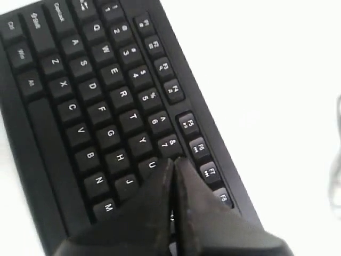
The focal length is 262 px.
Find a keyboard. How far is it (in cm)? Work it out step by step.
Pixel: (95, 106)
Endpoints: (14, 156), (202, 96)
Apparent size = √((202 − 14)² + (156 − 96)²) = 197 px
Physical size ≈ 14.3 cm
Depth = focal length × physical size ÷ apparent size = 262 × 14.3 ÷ 197 = 19.0 cm
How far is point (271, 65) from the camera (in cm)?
22.6
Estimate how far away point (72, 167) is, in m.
0.184
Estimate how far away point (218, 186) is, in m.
0.184
